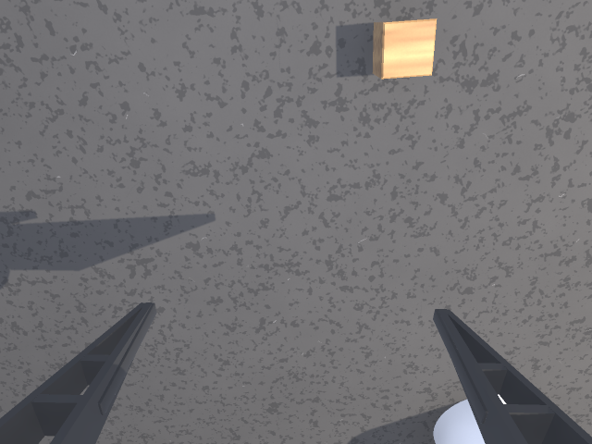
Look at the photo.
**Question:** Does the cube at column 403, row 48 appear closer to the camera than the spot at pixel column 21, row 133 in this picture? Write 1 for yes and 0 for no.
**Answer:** 1

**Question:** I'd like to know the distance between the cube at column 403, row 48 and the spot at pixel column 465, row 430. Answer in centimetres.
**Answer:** roughly 27.9 centimetres

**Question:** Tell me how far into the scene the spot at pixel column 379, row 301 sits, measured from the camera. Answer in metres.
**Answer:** roughly 0.269 metres

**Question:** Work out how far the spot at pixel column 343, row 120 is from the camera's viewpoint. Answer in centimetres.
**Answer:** roughly 21.2 centimetres

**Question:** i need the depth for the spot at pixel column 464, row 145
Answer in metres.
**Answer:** roughly 0.220 metres

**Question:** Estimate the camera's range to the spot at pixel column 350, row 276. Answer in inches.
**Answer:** roughly 10.2 inches

